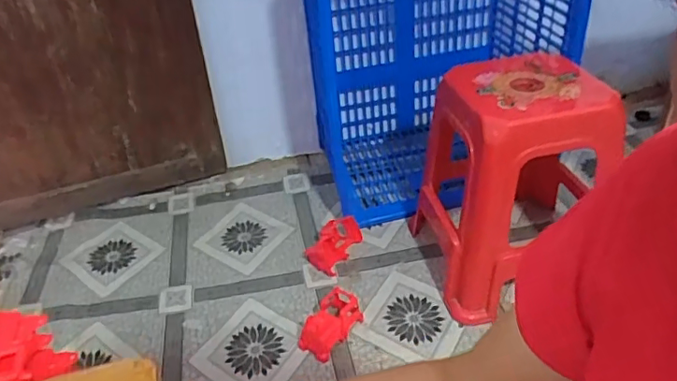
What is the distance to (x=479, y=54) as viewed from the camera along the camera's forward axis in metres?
1.839

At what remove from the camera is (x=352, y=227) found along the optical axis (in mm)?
1461

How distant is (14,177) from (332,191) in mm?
916

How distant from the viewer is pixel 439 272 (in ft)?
4.424

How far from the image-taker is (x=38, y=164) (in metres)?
1.477

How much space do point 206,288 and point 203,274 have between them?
0.053 meters

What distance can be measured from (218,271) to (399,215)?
53.0 cm

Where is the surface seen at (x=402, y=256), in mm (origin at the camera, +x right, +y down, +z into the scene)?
(169, 176, 1427)

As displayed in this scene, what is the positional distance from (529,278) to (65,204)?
1561 millimetres

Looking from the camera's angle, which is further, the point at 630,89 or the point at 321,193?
the point at 630,89

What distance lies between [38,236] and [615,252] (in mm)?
1634

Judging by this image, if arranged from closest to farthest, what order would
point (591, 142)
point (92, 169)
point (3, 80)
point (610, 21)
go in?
point (591, 142) → point (3, 80) → point (92, 169) → point (610, 21)

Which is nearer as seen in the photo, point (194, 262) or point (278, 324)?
point (278, 324)

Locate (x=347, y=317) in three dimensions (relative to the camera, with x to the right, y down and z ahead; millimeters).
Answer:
(19, 282, 1193)

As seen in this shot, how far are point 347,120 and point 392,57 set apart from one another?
10.32 inches

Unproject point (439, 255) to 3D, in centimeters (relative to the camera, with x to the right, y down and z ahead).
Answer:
(26.2, 16.8, 140.8)

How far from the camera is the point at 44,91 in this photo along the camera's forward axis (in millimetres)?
1386

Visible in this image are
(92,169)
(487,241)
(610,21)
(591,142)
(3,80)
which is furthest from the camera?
(610,21)

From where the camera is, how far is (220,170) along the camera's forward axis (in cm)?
177.4

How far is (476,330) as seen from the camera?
120.3 cm

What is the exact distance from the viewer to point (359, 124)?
6.074 feet

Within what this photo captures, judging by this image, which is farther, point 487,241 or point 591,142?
point 487,241

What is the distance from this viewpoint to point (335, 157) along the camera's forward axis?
5.803 ft
